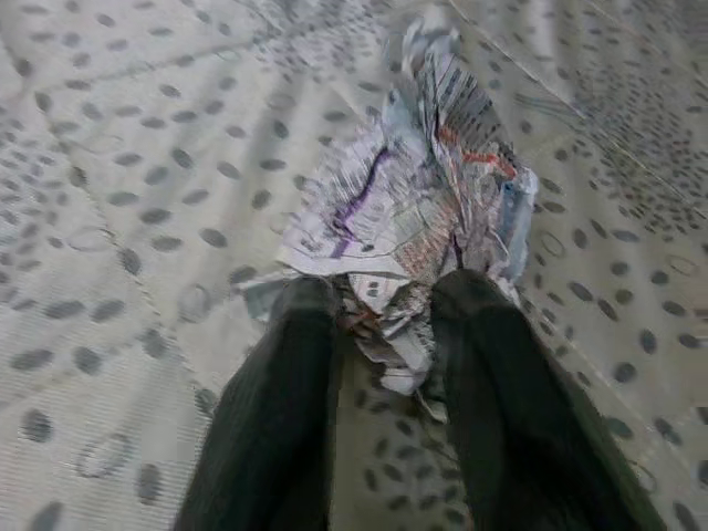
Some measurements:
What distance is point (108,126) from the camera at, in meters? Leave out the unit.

0.140

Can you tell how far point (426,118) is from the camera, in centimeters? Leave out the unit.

12.8

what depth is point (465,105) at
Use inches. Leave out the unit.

5.1

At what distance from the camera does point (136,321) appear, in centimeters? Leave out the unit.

11.1

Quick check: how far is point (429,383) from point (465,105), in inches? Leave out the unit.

3.1

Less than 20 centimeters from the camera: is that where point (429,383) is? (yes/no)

yes

